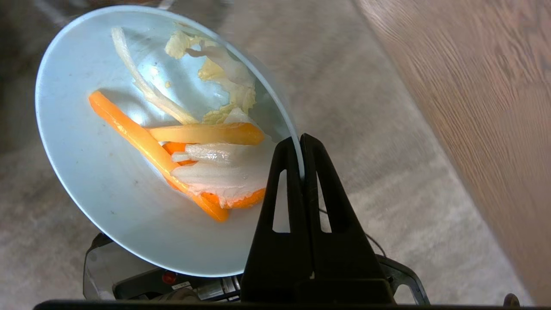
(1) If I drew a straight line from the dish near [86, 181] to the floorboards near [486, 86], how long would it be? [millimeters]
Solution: 871 millimeters
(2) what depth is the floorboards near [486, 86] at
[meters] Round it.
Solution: 0.70 meters
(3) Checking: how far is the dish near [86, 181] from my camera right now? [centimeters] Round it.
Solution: 13 centimeters
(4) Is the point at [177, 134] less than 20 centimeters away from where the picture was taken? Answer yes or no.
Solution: yes
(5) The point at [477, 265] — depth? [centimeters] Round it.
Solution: 91 centimeters
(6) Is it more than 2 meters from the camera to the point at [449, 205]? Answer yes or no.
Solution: no
